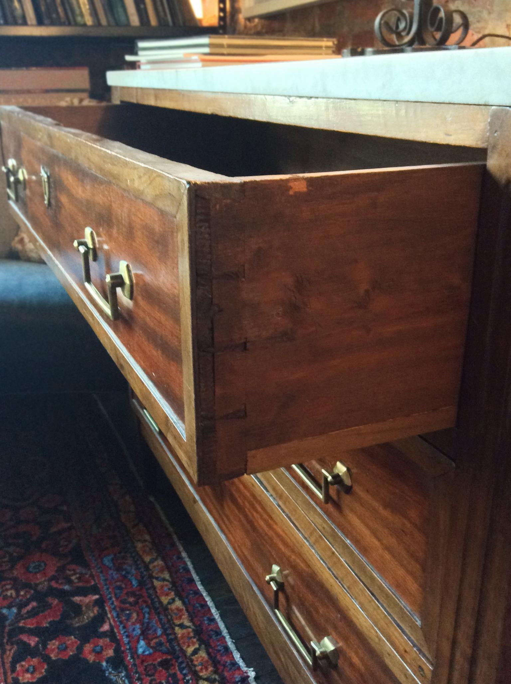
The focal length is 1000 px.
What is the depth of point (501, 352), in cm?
61.8
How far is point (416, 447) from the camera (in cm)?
67.4
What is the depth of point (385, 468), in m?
0.704
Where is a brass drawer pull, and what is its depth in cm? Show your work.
Position in the image: (314, 647)
Edge pixels: (266, 576), (330, 666)
Apparent span = sqrt((330 - 266)^2 + (666 - 576)^2) = 110 px
Physical span ≈ 9.0 cm
Distance from the camera = focal length * physical span / apparent span = 1000 * 9.0 / 110 = 81.8 cm
